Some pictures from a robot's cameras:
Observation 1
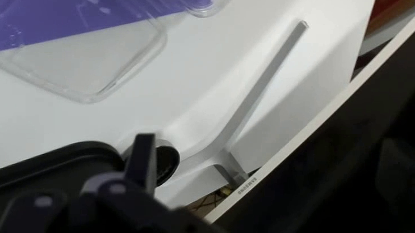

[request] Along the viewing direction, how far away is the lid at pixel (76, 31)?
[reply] Roughly 0.443m
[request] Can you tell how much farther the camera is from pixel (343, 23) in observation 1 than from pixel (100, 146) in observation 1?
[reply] Roughly 0.161m
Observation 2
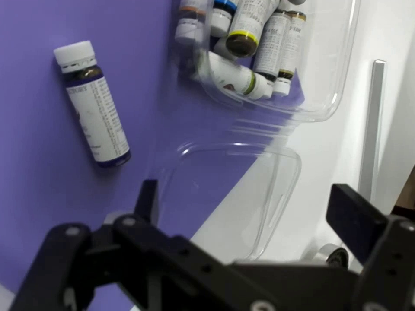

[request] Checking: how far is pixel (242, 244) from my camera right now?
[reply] Roughly 0.355m
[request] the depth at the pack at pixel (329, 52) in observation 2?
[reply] Roughly 0.407m
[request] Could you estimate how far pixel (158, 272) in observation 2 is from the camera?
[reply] Roughly 0.091m
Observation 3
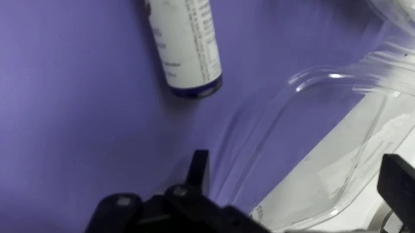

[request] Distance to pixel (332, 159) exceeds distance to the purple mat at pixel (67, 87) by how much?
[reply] Roughly 0.135m
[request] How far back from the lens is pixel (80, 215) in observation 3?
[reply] Roughly 0.151m
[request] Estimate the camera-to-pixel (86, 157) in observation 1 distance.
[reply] Roughly 0.553m
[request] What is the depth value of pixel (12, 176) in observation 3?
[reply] Roughly 0.129m
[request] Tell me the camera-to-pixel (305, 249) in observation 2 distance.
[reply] Roughly 0.455m
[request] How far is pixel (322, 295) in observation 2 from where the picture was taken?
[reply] Roughly 0.087m
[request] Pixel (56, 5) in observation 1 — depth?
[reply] Roughly 0.413m
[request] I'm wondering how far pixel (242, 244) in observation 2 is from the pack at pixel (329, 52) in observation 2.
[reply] Roughly 0.259m
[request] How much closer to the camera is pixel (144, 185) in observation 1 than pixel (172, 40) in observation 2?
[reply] 0.117m
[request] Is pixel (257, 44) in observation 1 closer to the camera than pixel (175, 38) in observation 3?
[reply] No
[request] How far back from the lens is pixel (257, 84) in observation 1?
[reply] Roughly 0.682m
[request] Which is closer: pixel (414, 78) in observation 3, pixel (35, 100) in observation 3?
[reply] Pixel (35, 100) in observation 3
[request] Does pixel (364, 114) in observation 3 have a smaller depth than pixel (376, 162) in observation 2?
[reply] Yes
